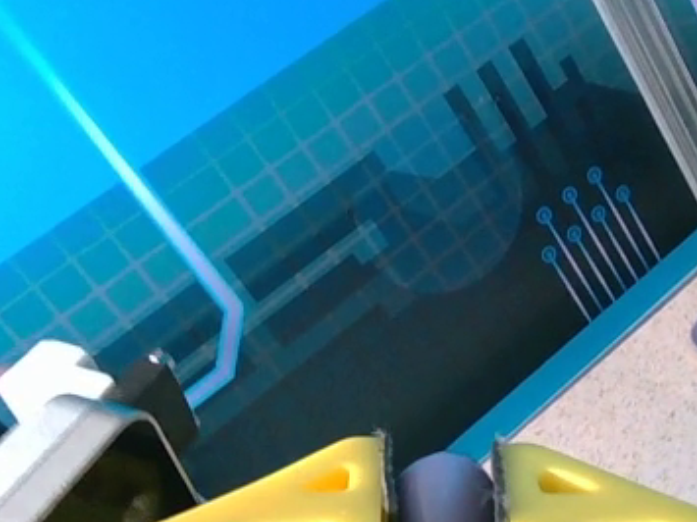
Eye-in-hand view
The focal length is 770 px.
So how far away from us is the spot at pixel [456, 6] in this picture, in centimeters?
73.6 cm
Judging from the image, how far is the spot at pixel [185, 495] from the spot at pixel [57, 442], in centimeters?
3.1 cm
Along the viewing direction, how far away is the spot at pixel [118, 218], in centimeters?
69.4 cm
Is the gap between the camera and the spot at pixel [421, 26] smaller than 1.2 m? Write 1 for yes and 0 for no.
1
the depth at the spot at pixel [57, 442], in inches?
5.8 in
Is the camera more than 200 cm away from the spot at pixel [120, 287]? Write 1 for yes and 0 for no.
0
